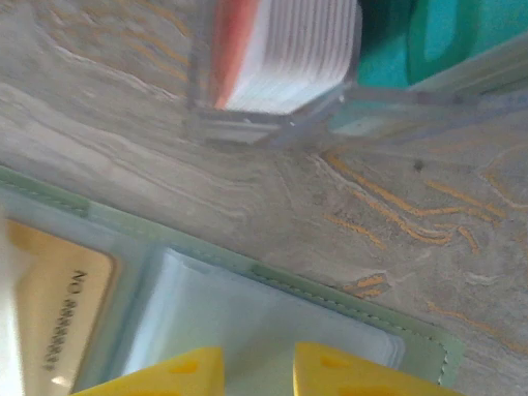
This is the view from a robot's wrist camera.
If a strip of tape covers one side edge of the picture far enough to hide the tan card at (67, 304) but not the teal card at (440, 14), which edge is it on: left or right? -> Left
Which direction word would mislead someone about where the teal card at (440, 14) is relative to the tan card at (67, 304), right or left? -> Left
